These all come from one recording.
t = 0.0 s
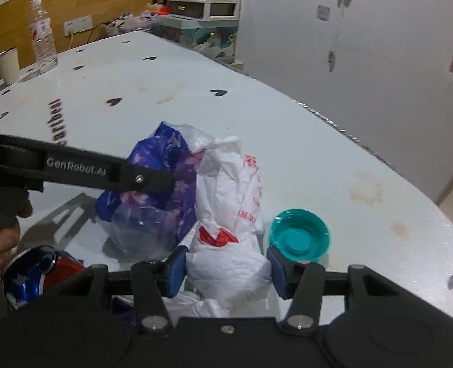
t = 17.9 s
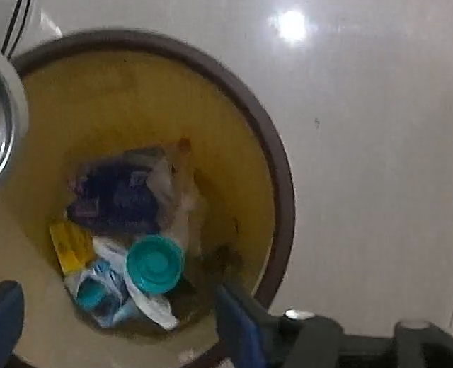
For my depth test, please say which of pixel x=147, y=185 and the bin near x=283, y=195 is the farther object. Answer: pixel x=147, y=185
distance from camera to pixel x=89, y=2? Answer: 635 mm
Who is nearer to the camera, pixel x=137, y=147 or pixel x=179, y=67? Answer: pixel x=179, y=67
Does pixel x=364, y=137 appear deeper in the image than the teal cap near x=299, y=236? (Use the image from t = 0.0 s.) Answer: yes
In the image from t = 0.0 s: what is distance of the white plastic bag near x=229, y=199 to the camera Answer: 141 mm
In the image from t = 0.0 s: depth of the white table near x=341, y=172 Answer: 266 mm
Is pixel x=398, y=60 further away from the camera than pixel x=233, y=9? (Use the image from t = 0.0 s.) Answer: no
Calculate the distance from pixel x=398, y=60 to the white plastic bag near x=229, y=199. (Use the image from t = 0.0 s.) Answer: 794 mm
